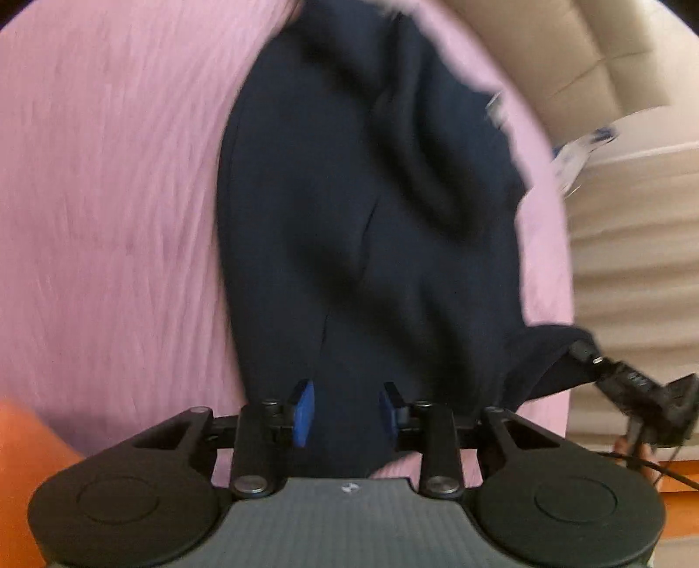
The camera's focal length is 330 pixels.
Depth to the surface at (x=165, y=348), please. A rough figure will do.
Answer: 15 centimeters
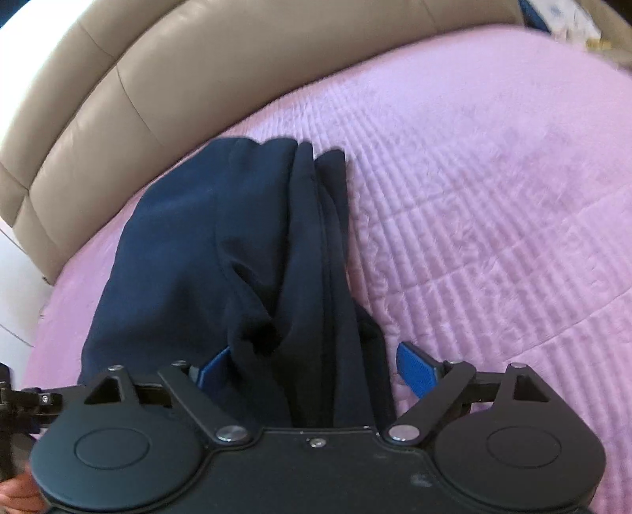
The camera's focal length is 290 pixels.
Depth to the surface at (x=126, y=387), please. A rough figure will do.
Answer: 7 centimeters
